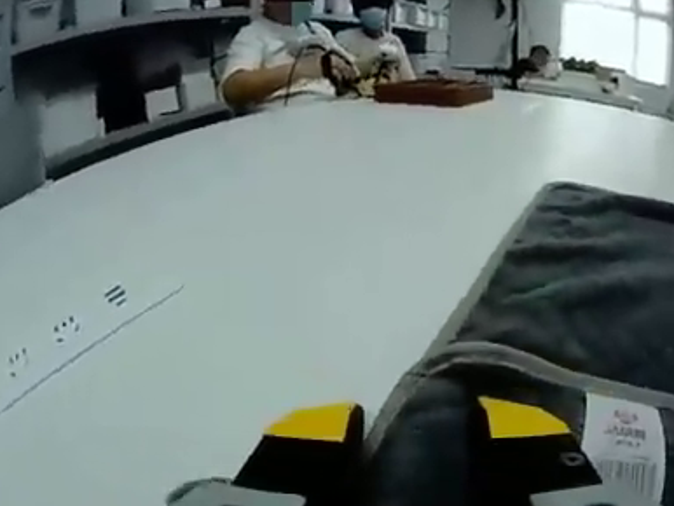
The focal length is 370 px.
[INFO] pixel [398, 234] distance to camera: 9.8 in
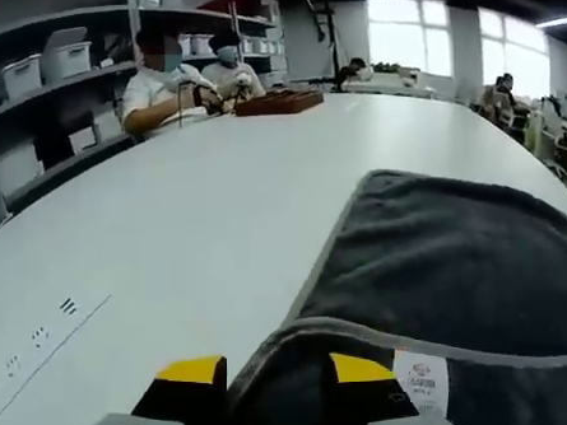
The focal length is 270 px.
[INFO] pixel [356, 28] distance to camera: 145.4 in
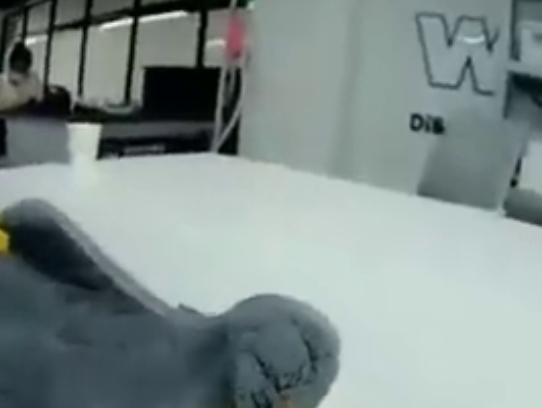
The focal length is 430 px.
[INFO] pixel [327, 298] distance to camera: 13.7 in
